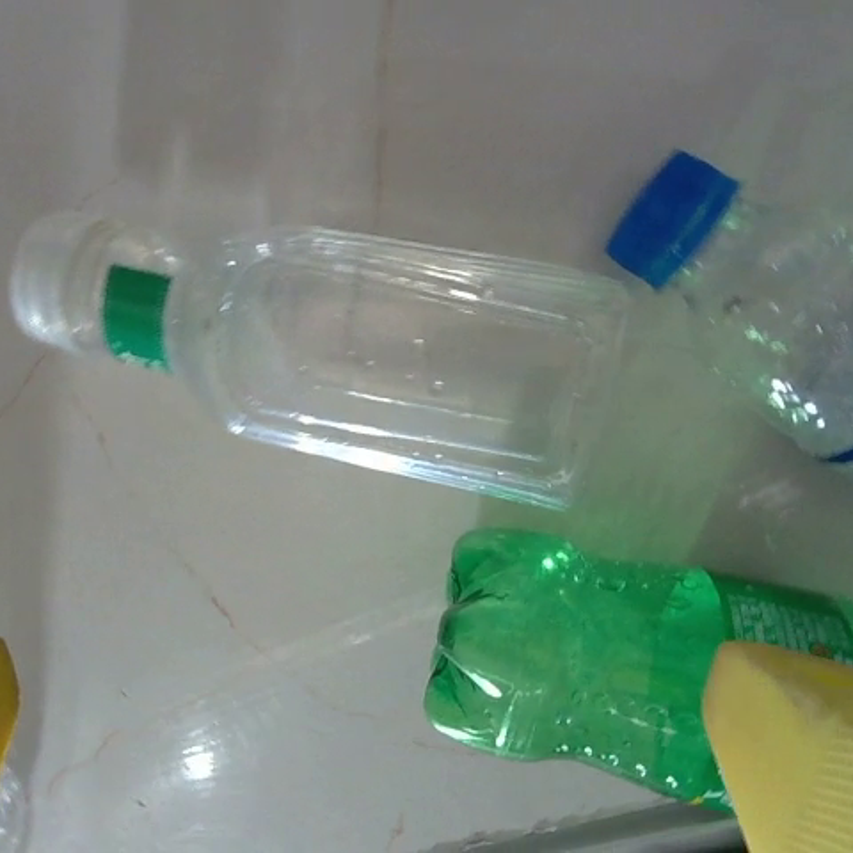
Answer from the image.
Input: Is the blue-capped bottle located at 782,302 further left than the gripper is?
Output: nope
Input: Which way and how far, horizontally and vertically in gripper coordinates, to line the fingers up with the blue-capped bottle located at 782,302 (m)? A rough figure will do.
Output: 0.09 m to the right, 0.03 m up
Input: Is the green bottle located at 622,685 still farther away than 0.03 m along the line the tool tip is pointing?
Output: yep
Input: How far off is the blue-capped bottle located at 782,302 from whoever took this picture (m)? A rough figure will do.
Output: approximately 0.15 m
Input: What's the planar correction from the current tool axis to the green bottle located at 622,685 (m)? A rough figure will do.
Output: 0.07 m to the right, 0.06 m down
